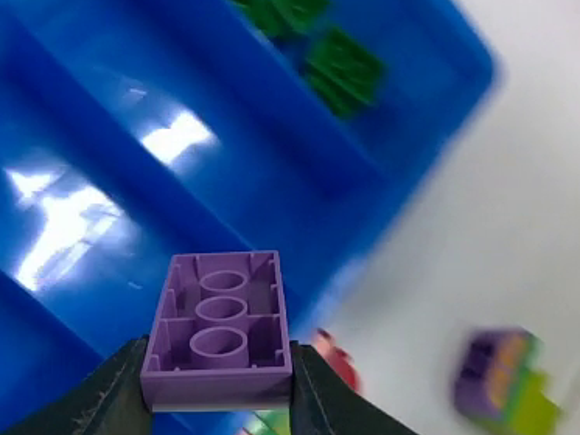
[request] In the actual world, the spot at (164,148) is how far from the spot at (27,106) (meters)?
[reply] 0.07
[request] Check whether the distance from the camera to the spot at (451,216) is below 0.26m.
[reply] no
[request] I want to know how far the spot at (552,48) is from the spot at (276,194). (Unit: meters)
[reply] 0.28
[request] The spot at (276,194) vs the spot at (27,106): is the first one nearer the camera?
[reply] no
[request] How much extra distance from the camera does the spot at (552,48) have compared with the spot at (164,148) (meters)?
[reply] 0.16
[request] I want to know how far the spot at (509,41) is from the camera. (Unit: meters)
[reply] 0.48
